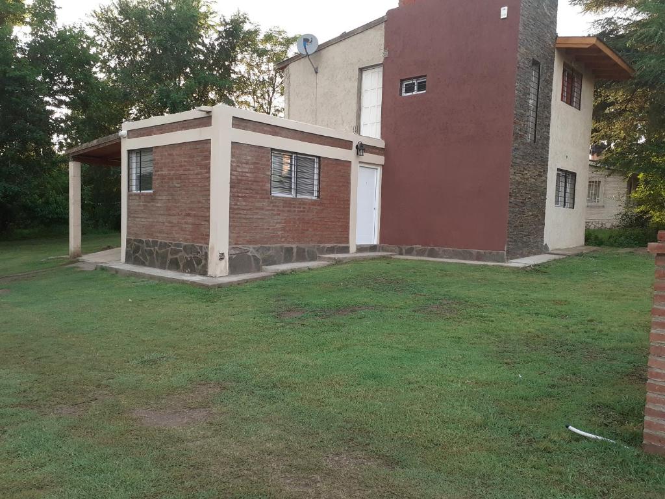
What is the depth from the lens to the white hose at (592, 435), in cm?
318.4
